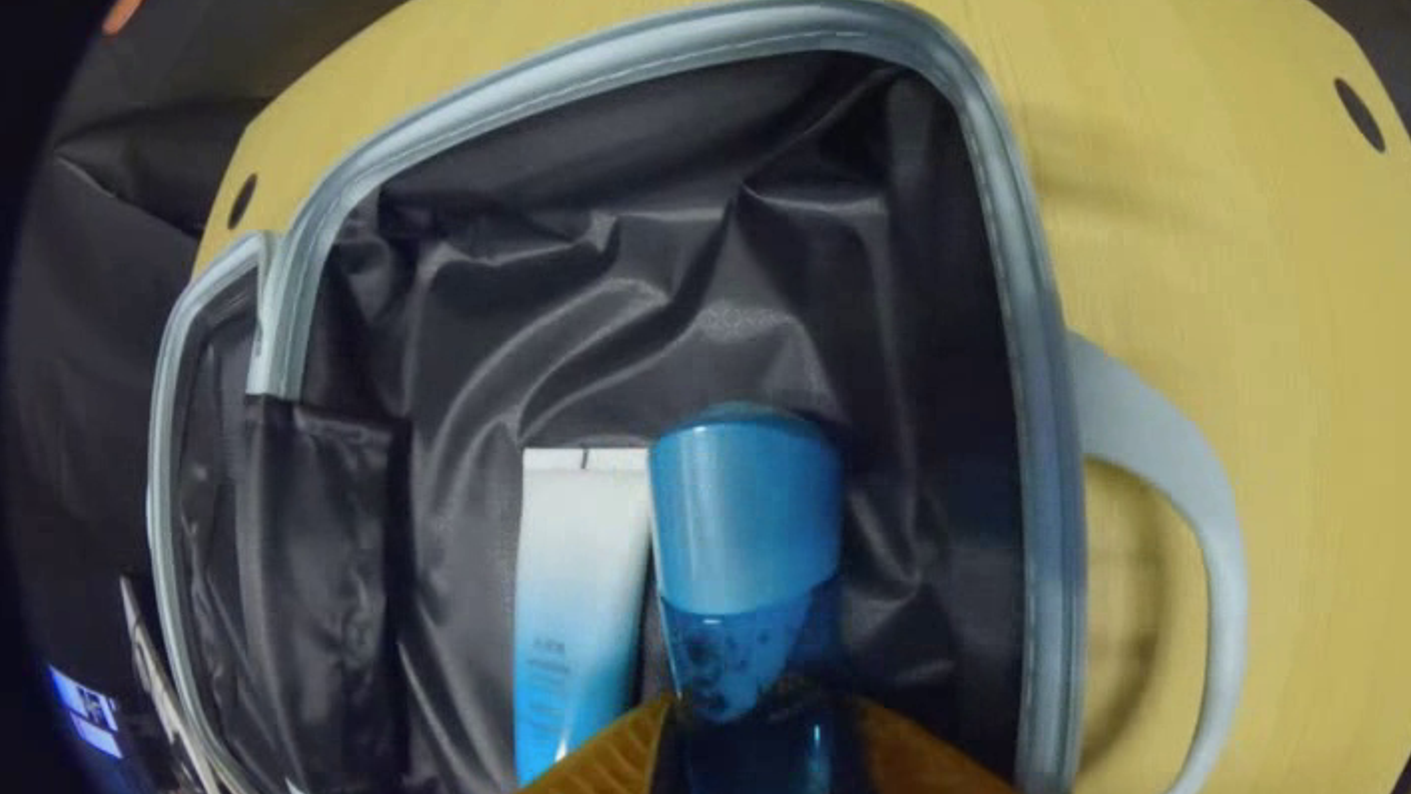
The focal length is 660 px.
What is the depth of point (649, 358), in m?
0.166
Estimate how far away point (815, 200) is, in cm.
15.1
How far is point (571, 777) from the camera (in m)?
0.101
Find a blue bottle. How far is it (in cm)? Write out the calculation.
Pixel: (743, 461)
Opposite edges: (669, 654), (837, 654)
Apparent size = 837 − 669 = 168 px
Real size ≈ 3.4 cm
Distance from the camera = focal length × real size / apparent size = 660 × 3.4 / 168 = 13.4 cm
